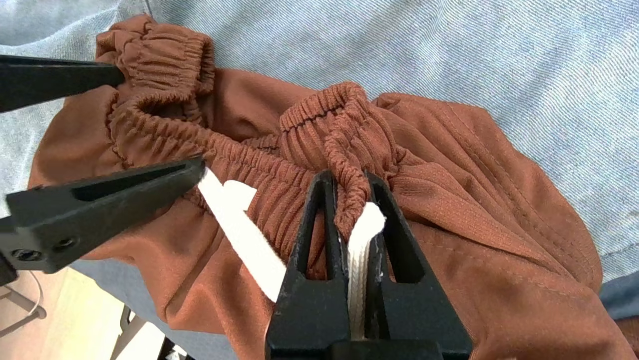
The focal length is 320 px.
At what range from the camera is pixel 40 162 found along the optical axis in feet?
0.522

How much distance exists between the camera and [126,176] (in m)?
0.127

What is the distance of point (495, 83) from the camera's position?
0.177m

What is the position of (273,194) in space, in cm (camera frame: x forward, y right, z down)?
(14.7, -2.2, 0.6)

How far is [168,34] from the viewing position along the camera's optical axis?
0.171 meters

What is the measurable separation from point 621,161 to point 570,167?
23mm

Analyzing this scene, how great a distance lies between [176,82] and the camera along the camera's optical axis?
0.543 ft

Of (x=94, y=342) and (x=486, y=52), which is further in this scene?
(x=94, y=342)

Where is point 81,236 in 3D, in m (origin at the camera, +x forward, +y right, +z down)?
(0.119, -0.090, 0.021)

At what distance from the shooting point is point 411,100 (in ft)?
0.571

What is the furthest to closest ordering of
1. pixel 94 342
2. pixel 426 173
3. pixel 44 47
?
1. pixel 94 342
2. pixel 44 47
3. pixel 426 173

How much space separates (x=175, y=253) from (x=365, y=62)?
0.146 m

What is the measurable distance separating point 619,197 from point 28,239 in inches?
10.58

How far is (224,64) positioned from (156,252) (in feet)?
0.410

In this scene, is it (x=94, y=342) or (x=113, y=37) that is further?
(x=94, y=342)

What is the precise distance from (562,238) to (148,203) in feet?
0.632

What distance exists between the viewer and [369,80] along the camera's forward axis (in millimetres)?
194

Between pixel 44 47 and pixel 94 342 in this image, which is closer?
pixel 44 47

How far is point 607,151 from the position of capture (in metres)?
0.172

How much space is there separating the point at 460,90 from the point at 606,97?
0.072 m

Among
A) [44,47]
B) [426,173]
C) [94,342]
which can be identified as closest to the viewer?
[426,173]

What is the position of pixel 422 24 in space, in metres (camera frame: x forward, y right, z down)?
(0.180, 0.057, -0.088)

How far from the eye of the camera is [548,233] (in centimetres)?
15.5
